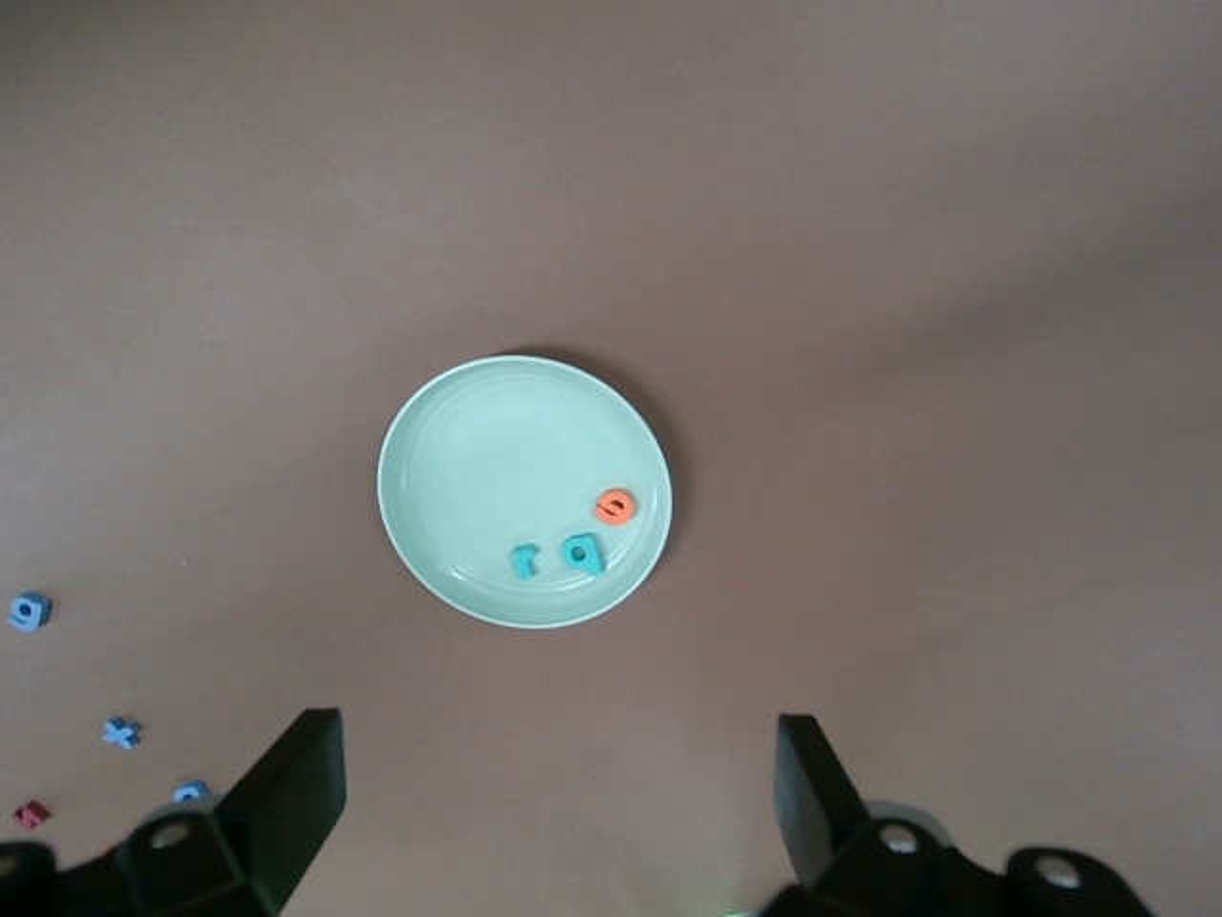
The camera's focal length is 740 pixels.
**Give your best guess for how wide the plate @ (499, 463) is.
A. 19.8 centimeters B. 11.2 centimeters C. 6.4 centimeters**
A.

